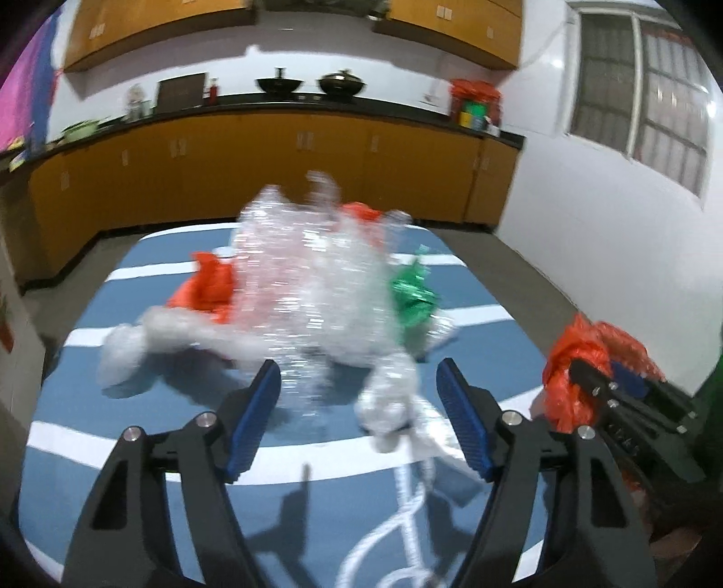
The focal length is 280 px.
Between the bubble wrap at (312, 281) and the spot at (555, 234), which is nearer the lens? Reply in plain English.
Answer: Between the bubble wrap at (312, 281) and the spot at (555, 234), the nearer to the camera turns out to be the bubble wrap at (312, 281).
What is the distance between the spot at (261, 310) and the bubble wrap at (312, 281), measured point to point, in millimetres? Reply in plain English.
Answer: The vector from the spot at (261, 310) to the bubble wrap at (312, 281) has a length of 43 millimetres.
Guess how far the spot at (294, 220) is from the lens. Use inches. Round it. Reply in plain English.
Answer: In camera coordinates, the spot at (294, 220) has a depth of 10 inches.
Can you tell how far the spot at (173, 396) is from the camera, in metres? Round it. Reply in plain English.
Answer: From where the picture was taken, the spot at (173, 396) is about 0.18 metres away.
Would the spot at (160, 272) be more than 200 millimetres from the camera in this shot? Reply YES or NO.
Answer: YES
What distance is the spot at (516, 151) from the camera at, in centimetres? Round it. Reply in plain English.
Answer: Seen from the camera, the spot at (516, 151) lies at a depth of 163 centimetres.
